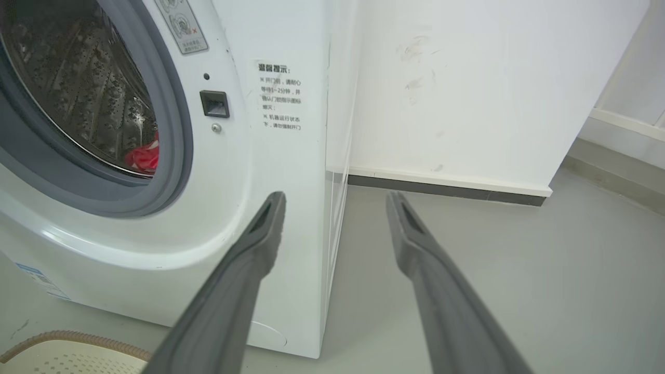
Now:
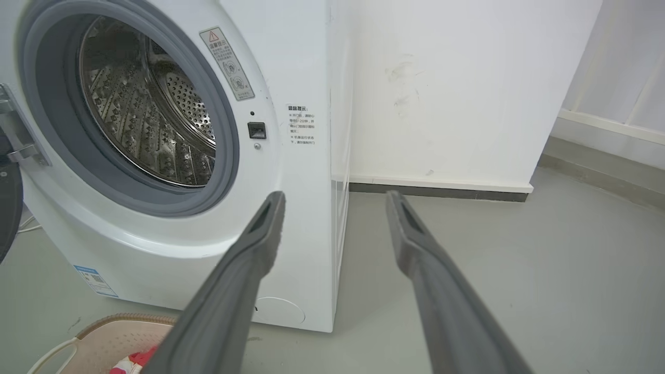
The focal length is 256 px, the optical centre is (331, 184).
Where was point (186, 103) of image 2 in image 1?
hidden
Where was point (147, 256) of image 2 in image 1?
[93, 262]
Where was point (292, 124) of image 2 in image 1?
[266, 96]
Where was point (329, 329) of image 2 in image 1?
[316, 355]
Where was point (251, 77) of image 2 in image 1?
[202, 17]
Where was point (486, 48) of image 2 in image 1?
[519, 25]
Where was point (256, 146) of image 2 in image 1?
[215, 129]
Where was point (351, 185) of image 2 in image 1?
[350, 177]
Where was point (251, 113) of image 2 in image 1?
[205, 76]
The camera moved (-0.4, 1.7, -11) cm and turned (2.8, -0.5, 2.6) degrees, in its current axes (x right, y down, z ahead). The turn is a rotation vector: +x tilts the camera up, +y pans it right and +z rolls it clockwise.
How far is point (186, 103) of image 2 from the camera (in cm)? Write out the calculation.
Same point in image 1: hidden, so can't triangulate
Estimated depth ≈ 71.6 cm
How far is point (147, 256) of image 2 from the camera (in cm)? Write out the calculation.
Same point in image 1: (93, 262)
Lens distortion: too large to triangulate
Estimated depth ≈ 49.2 cm
